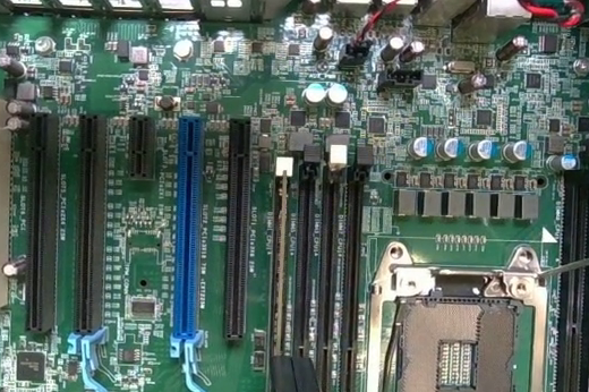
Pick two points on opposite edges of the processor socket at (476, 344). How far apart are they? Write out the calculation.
Real span ≈ 7.9 cm
Edge pixels: (368, 339), (545, 348)
Apparent span = √((545 − 368)² + (348 − 339)²) = 177 px
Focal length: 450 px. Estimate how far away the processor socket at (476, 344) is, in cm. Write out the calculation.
Distance = focal length × real span / apparent span = 450 × 7.9 / 177 = 20.1 cm
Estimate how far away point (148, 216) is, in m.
0.19
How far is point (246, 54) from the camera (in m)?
0.19
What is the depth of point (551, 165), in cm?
19.1
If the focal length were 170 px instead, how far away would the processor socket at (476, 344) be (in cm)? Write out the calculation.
Distance = focal length × real span / apparent span = 170 × 7.9 / 177 = 7.6 cm
